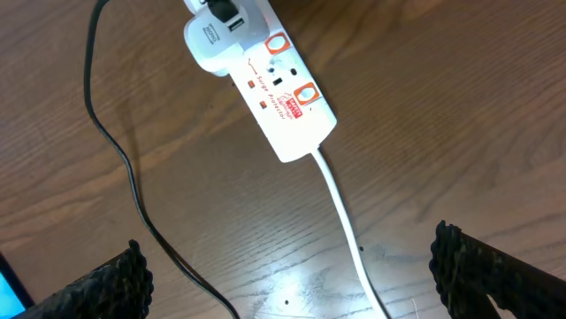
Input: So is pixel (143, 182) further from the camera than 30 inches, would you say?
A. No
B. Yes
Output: A
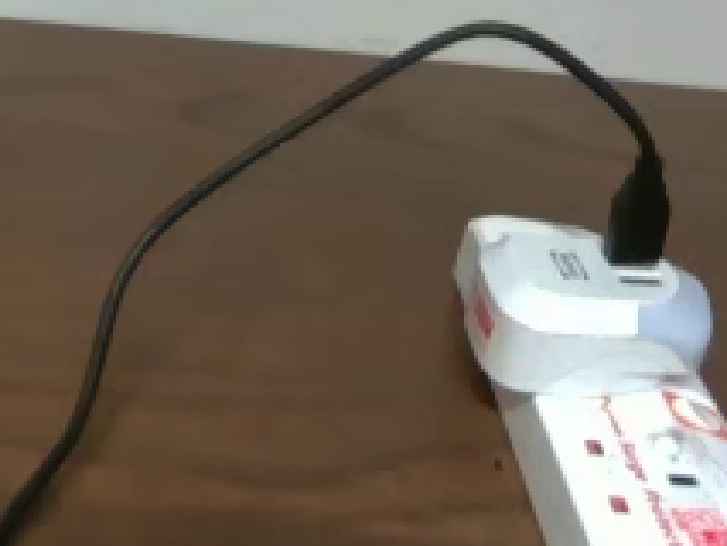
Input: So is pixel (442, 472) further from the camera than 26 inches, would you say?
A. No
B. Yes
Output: A
